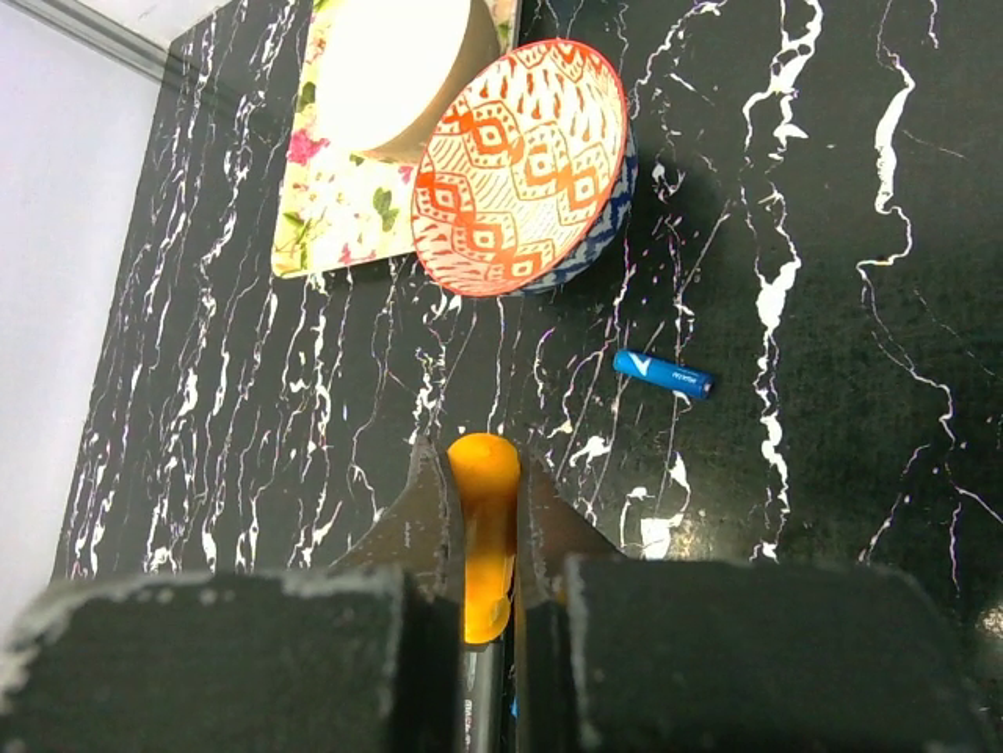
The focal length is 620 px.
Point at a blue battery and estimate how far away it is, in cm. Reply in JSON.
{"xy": [660, 372], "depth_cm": 25.6}
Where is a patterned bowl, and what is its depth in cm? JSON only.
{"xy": [527, 171], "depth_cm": 31.6}
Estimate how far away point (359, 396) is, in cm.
38.9
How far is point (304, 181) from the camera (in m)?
0.468
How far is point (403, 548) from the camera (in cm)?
9.3
